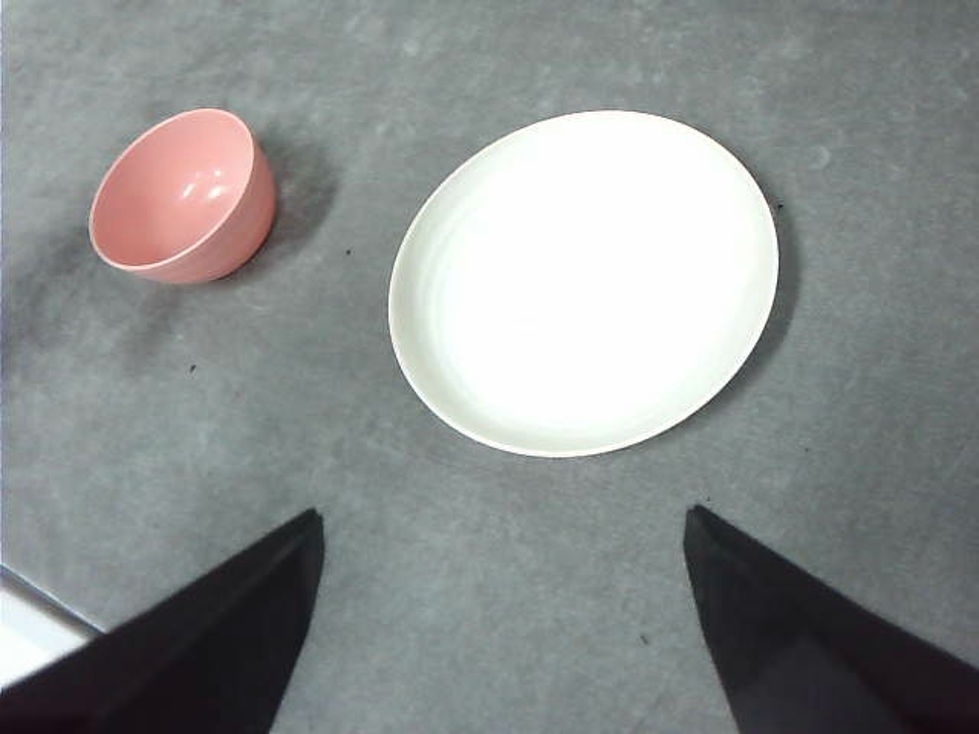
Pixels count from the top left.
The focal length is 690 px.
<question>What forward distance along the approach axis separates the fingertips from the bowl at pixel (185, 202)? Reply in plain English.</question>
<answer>Close to 38.6cm.</answer>
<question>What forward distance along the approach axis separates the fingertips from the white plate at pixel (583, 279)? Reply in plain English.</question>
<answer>Close to 26.1cm.</answer>
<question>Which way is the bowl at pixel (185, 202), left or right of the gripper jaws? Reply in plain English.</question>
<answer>left</answer>
